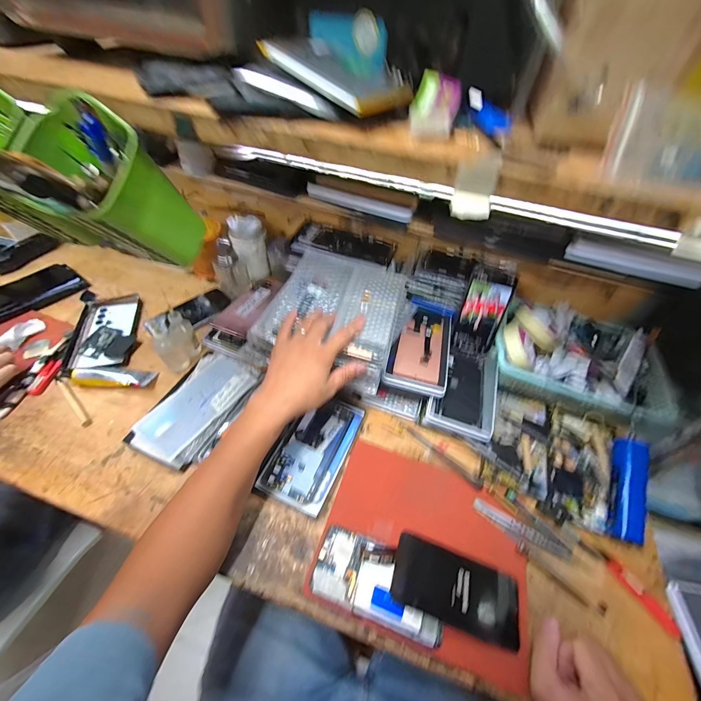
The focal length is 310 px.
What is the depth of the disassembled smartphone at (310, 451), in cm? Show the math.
Edges: (336, 400), (284, 503)
Actual size across the view ≈ 17.7 cm
Size in the image = √((336 - 284)² + (503 - 400)²) = 115 px
Distance = focal length · actual size / size in the image = 310 · 17.7 / 115 = 47.7 cm
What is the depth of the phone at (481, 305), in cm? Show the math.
Edges: (499, 268), (470, 356)
Actual size across the view ≈ 16.3 cm
Size in the image = √((499 - 470)² + (356 - 268)²) = 93 px
Distance = focal length · actual size / size in the image = 310 · 16.3 / 93 = 54.3 cm
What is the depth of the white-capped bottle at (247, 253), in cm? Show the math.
Edges: (239, 214), (264, 279)
Actual size across the view ≈ 15.2 cm
Size in the image = √((264 - 239)² + (279 - 214)²) = 70 px
Distance = focal length · actual size / size in the image = 310 · 15.2 / 70 = 67.3 cm
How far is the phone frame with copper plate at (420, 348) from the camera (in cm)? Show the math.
Edges: (436, 314), (411, 393)
Actual size across the view ≈ 14.4 cm
Size in the image = √((436 - 411)² + (393 - 314)²) = 83 px
Distance = focal length · actual size / size in the image = 310 · 14.4 / 83 = 53.8 cm
